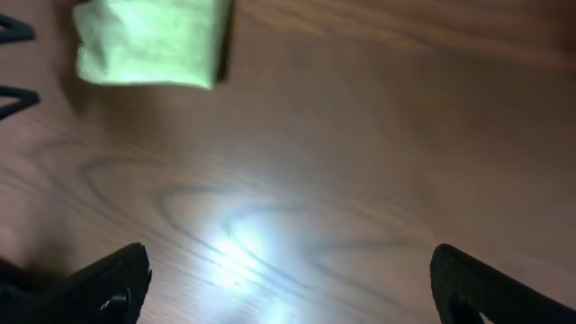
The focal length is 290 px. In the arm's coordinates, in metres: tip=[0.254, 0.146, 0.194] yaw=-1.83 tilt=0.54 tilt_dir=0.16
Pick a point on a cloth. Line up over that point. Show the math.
Cloth: at (149, 42)
Spot straight below the gripper: (334, 207)
Offset right in the picture ≈ -0.187 m
Offset up in the picture ≈ 0.170 m
Picture right, in the arm's axes = (cos(yaw), sin(yaw)) = (cos(-1.83), sin(-1.83)) = (-0.256, -0.967)
Picture up, in the arm's axes = (-sin(yaw), cos(yaw)) = (0.967, -0.256)
Move = offset right × picture right + offset up × picture up = -0.187 × (-0.256, -0.967) + 0.170 × (0.967, -0.256) = (0.212, 0.137) m
Target = tip + move = (0.254, 0.146) + (0.212, 0.137) = (0.466, 0.283) m
Length of the move = √(0.212² + 0.137²) = 0.252 m
Lined up to begin with (within 0.02 m)? 0.252 ≥ 0.02, so no
